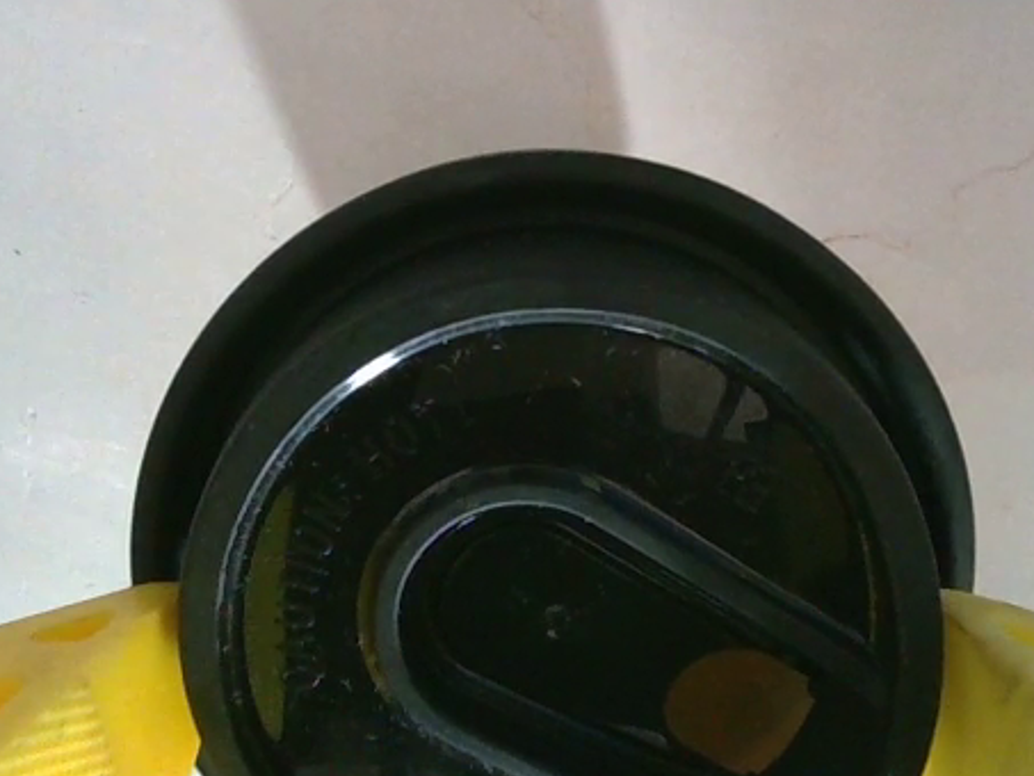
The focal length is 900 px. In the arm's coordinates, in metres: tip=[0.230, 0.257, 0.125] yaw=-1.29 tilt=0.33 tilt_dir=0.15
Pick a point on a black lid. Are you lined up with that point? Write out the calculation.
Black lid: at (560, 564)
Where the gripper would land: (556, 633)
Offset right in the image: about 0.000 m
Offset up in the image: about 0.010 m
Image right, in the arm's axes = (cos(yaw), sin(yaw)) = (cos(-1.29), sin(-1.29)) = (0.277, -0.961)
Image up, in the arm's axes = (-sin(yaw), cos(yaw)) = (0.961, 0.277)
Move = offset right * image right + offset up * image up = 0.000 * (0.277, -0.961) + 0.010 * (0.961, 0.277) = (0.010, 0.003) m
Target = tip + move = (0.230, 0.257) + (0.010, 0.003) = (0.240, 0.260) m
Length of the move = sqrt(0.010^2 + 0.003^2) = 0.010 m
Lined up (within 0.02 m)? 0.010 < 0.02, so yes
